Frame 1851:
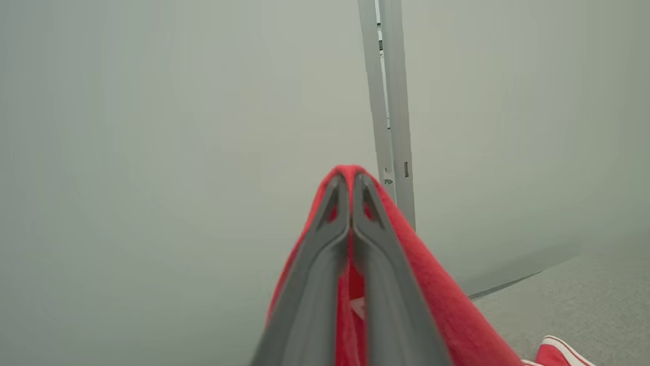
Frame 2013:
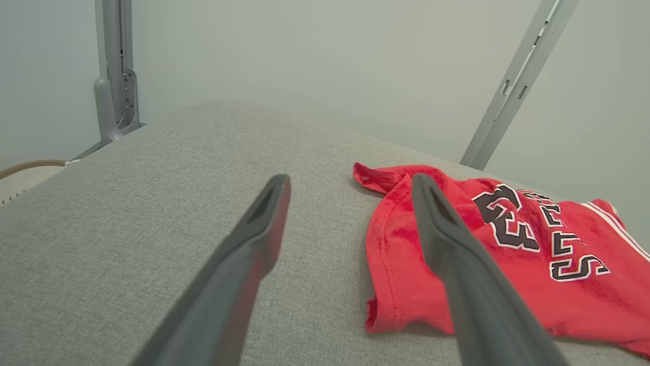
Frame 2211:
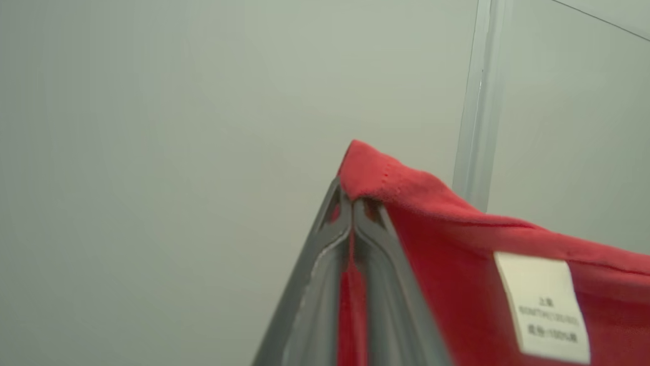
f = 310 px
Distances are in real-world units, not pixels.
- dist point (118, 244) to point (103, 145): 12.9 cm.
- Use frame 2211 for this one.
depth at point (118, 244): 40.4 cm.
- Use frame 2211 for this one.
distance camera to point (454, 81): 51.8 cm.
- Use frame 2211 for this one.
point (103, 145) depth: 40.2 cm.
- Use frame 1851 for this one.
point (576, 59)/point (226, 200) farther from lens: Point (576, 59).
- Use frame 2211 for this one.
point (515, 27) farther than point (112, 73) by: 13.0 cm.
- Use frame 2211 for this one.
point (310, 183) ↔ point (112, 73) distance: 30.3 cm.
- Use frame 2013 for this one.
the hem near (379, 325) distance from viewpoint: 21.8 cm.
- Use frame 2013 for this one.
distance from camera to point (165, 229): 26.4 cm.
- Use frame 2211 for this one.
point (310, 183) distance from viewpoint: 46.3 cm.
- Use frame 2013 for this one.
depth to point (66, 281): 21.6 cm.
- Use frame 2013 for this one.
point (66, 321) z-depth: 19.8 cm.
